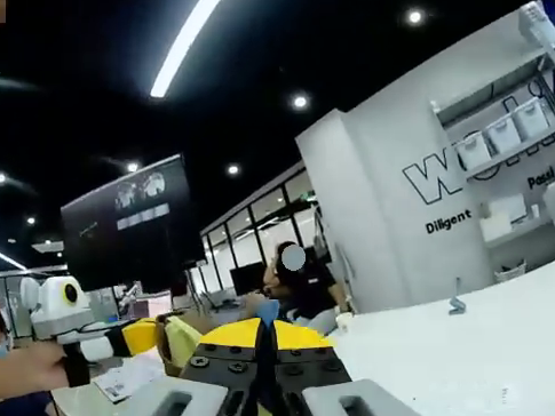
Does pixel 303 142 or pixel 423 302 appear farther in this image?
pixel 303 142

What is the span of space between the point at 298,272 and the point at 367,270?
37.46 inches

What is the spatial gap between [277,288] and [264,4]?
2646mm

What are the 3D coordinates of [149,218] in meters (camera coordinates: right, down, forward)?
(-0.400, 0.033, 0.684)

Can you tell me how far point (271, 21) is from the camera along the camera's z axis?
1828 millimetres

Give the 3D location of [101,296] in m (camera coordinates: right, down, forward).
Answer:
(-4.175, 2.135, 4.385)

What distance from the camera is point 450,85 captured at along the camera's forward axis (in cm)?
187.4

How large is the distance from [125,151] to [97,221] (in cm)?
277.7

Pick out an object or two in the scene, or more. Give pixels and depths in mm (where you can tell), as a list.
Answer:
- dark screen (126, 234): 677 mm
- table (498, 349)

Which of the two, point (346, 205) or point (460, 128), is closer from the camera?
point (460, 128)

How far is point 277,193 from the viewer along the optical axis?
14.722ft

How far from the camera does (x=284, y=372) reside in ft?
0.217

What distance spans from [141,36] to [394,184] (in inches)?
117.11

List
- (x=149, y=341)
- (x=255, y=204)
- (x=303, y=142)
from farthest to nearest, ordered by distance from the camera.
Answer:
(x=255, y=204) → (x=303, y=142) → (x=149, y=341)

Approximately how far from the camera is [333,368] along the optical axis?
0.066 meters

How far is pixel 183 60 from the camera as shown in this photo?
1.401 m

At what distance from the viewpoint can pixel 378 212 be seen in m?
2.437

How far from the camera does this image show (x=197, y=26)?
1.174 metres
